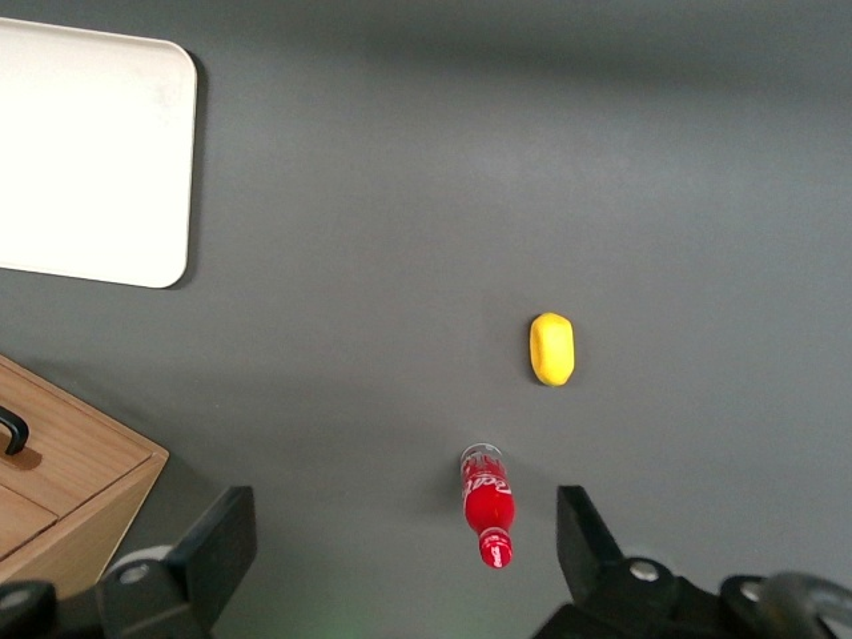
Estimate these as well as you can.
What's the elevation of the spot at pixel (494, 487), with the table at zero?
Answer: 110 millimeters
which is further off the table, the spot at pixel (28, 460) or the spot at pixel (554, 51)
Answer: The spot at pixel (28, 460)
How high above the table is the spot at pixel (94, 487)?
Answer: 116 millimeters
